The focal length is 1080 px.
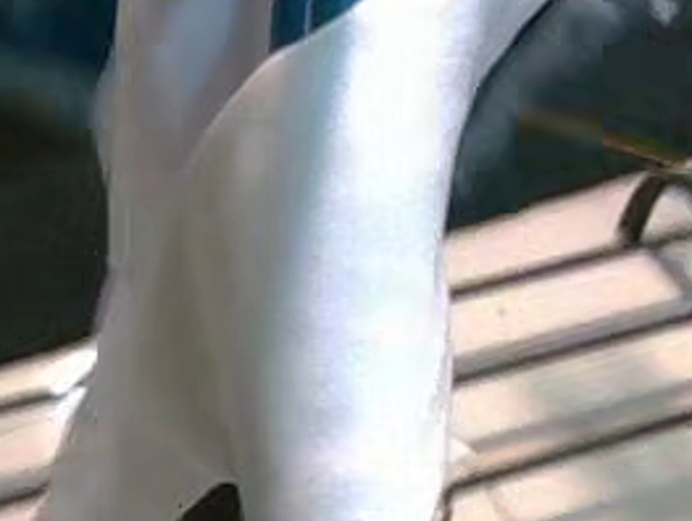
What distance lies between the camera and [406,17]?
85 mm

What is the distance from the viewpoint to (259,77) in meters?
0.086

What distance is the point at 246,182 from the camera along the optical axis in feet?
0.266

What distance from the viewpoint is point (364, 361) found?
0.262ft

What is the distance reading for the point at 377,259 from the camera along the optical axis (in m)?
0.082

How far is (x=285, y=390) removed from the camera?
0.079 meters

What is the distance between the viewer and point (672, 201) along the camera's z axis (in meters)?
1.303

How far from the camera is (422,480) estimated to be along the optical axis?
0.265ft
